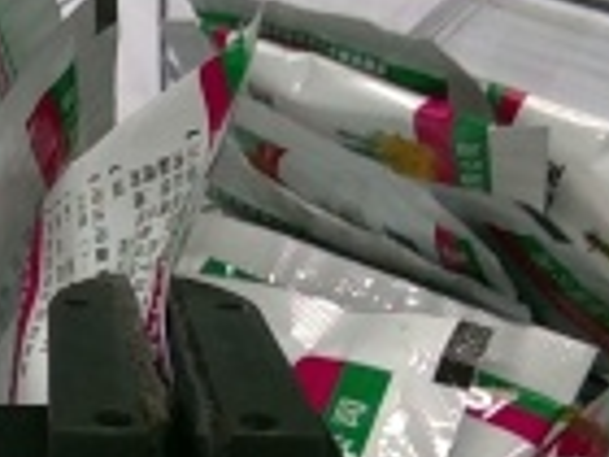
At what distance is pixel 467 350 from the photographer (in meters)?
0.137

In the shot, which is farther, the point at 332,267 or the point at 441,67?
the point at 441,67

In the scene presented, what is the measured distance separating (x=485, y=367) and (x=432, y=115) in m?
0.060

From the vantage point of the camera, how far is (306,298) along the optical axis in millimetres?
149

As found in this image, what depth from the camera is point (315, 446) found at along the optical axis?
78 mm

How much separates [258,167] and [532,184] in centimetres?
5.1

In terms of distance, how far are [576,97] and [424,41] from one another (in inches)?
1.13

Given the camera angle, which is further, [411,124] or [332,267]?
[411,124]

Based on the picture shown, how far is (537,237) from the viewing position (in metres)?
0.161

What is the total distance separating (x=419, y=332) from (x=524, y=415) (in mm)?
17

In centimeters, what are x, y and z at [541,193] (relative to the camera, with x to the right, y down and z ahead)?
(4.2, -0.6, 19.0)

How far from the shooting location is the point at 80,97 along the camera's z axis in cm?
15.6

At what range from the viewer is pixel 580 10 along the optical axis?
0.573 ft

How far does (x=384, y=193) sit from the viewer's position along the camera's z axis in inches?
6.94

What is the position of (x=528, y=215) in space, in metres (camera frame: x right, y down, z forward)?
(0.032, -0.001, 0.156)

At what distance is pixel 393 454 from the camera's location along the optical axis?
0.129 m

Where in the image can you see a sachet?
(137, 219)

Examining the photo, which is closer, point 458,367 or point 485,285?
point 458,367
